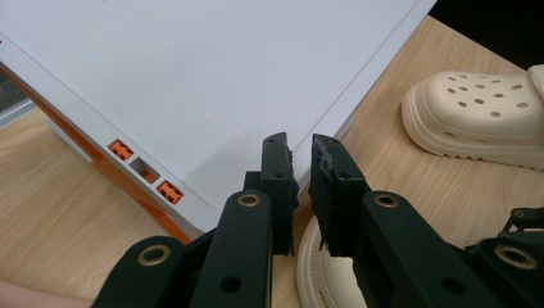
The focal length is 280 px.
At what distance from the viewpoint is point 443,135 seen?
0.319 metres

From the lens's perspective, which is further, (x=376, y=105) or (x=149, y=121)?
(x=376, y=105)

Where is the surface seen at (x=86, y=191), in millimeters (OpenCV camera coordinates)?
(-177, 36, 264)

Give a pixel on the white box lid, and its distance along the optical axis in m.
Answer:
(193, 82), 0.115 m

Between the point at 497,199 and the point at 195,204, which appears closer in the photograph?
the point at 195,204

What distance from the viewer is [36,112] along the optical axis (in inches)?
11.62

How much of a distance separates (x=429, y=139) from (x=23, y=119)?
1.471ft

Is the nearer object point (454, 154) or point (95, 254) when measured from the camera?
point (95, 254)

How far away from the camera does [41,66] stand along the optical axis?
0.108 metres

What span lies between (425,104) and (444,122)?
2.9 centimetres

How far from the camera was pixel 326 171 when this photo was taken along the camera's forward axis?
0.086 meters

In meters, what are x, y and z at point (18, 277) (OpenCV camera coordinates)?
(-0.206, 0.100, 0.225)

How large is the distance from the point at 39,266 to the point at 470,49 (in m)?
0.628

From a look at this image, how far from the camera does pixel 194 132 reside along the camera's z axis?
0.115 m

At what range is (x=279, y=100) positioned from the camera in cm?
11.9

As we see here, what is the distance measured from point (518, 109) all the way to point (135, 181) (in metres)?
0.371

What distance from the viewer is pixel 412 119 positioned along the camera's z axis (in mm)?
330

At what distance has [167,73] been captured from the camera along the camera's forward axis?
0.375 ft
